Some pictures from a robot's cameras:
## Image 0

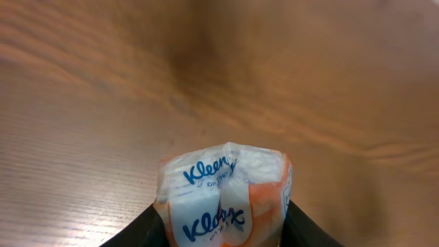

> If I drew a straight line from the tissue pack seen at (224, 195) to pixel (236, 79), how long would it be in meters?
roughly 0.219 metres
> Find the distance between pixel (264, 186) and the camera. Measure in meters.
roughly 0.070 metres
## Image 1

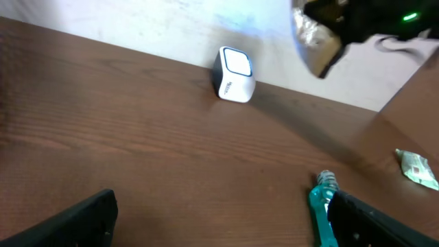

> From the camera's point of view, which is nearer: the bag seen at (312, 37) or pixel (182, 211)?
pixel (182, 211)
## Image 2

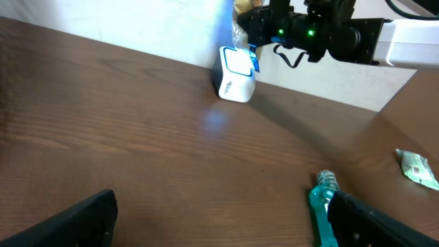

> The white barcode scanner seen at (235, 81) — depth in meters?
roughly 0.508 metres
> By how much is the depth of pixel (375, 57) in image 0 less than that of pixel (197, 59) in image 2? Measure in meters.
0.264 metres
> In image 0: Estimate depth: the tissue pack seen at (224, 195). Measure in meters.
roughly 0.071 metres
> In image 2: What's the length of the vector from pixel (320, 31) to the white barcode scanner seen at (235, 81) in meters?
roughly 0.211 metres
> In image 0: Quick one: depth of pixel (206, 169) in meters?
roughly 0.076 metres
